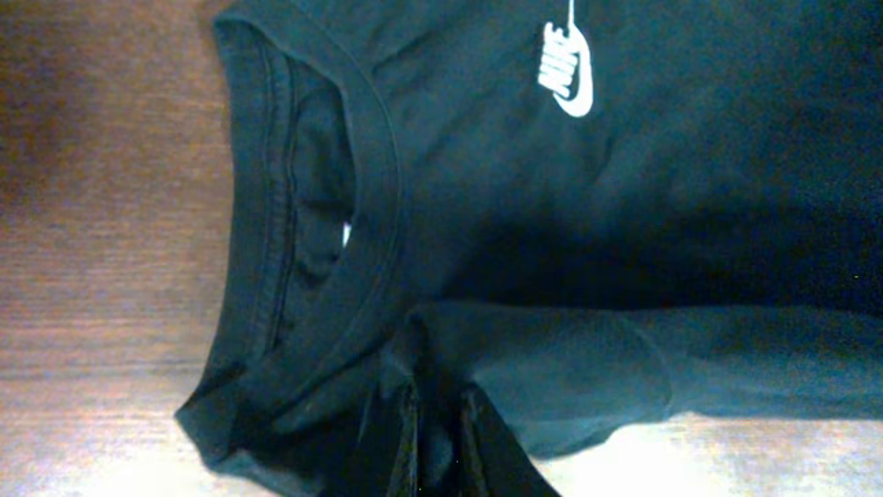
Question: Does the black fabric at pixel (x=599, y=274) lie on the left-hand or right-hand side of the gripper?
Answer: right

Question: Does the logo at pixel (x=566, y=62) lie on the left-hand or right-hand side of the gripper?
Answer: right

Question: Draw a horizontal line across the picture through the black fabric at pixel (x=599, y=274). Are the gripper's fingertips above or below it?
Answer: below

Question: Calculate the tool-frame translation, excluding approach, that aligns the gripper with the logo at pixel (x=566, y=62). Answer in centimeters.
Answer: right by 5.2 / up by 6.0

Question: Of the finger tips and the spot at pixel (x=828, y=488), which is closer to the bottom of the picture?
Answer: the spot at pixel (x=828, y=488)

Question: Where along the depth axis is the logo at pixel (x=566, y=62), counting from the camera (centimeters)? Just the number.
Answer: 18.8

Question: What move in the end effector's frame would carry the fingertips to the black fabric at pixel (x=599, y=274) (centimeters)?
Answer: right by 6.7 / down by 2.1 / forward by 9.6

